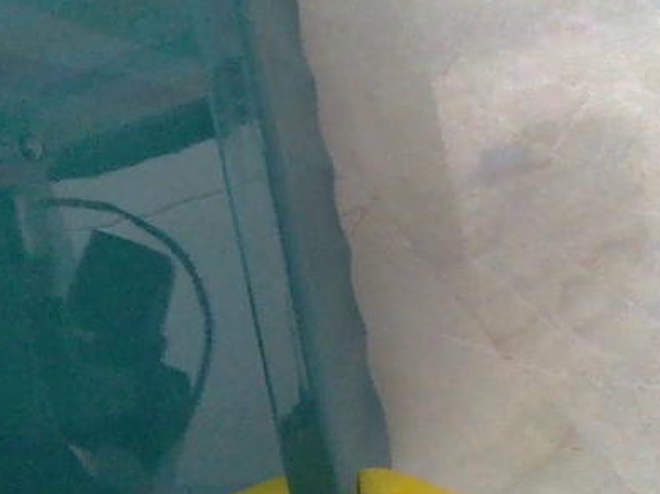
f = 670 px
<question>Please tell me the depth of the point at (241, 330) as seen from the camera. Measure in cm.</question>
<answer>13.5</answer>
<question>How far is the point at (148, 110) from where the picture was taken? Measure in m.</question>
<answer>0.135</answer>
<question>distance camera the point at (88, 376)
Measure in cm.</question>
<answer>14.8</answer>
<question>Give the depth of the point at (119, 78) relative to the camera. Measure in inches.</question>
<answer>5.4</answer>
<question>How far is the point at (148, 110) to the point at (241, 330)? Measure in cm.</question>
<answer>4.9</answer>
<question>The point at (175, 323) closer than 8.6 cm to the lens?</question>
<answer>No</answer>
